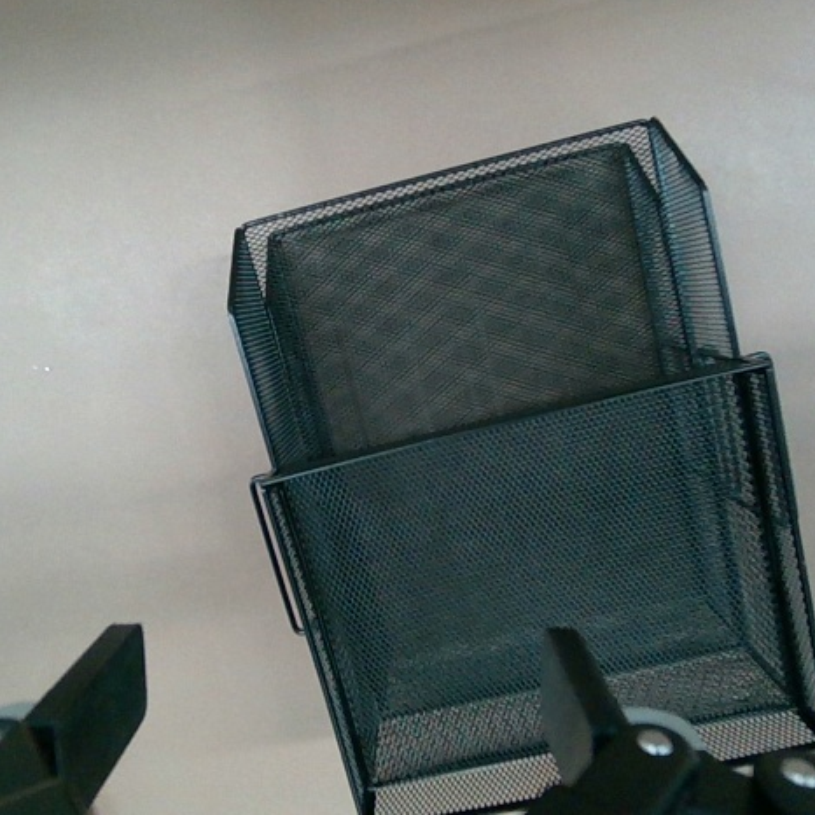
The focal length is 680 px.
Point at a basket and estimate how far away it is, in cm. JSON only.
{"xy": [578, 490], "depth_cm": 47.0}
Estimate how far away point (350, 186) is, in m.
0.454
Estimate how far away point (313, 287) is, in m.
0.464
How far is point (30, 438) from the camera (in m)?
0.492
